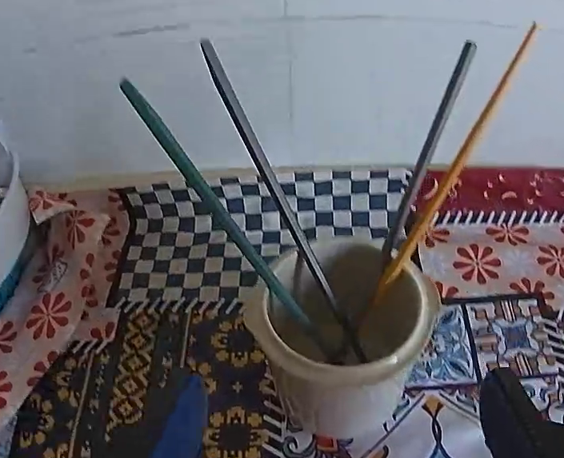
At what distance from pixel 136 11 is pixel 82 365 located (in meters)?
0.253

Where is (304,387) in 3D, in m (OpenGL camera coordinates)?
(0.010, -0.076, -0.229)

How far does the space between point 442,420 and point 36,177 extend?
393 millimetres

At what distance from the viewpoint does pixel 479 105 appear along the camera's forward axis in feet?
1.148

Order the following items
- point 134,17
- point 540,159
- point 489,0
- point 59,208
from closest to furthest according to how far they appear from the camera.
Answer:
point 489,0 < point 134,17 < point 59,208 < point 540,159

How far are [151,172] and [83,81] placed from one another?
0.100 m

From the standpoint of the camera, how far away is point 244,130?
24.9 centimetres

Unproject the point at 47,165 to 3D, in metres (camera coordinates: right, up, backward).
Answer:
(-0.213, 0.059, -0.406)

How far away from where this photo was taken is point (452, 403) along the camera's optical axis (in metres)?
0.291

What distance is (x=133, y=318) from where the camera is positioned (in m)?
0.359

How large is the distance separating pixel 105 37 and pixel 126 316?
0.207 meters

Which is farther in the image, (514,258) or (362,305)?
(514,258)

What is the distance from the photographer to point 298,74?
34.3 centimetres

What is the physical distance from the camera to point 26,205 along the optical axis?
0.350 metres

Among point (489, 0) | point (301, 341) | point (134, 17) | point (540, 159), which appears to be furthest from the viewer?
point (540, 159)

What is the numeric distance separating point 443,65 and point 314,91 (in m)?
0.096

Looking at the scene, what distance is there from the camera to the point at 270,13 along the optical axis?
1.018ft

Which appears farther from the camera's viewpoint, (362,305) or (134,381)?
(134,381)

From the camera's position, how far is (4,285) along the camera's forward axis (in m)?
0.340

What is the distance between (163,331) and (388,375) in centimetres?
18.9

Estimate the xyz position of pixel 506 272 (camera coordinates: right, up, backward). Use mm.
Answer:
(178, -34, -362)

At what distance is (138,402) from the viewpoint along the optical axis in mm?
309
